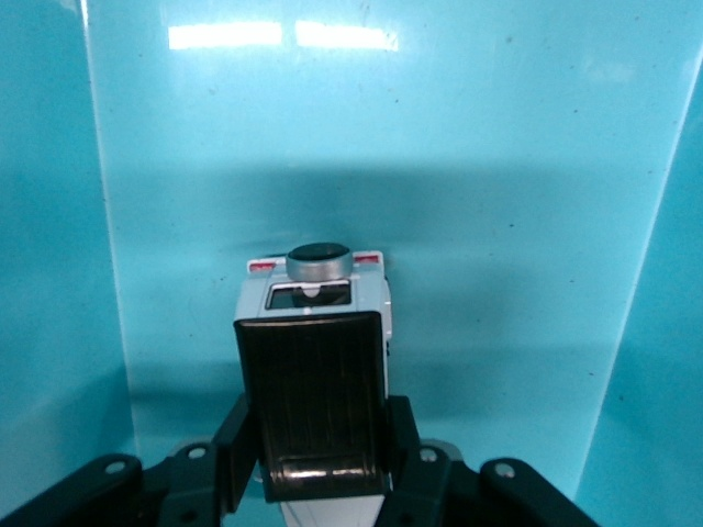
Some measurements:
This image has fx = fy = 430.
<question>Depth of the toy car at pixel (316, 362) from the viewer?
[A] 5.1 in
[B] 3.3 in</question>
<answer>A</answer>
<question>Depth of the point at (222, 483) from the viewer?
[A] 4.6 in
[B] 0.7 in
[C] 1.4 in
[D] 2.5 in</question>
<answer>A</answer>
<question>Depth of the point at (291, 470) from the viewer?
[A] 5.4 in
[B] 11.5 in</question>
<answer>A</answer>
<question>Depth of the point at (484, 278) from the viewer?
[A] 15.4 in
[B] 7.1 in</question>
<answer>B</answer>
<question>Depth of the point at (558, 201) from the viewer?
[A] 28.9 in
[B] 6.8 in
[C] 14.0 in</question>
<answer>B</answer>
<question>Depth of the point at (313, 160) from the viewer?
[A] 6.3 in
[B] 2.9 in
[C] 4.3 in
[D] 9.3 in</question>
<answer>A</answer>
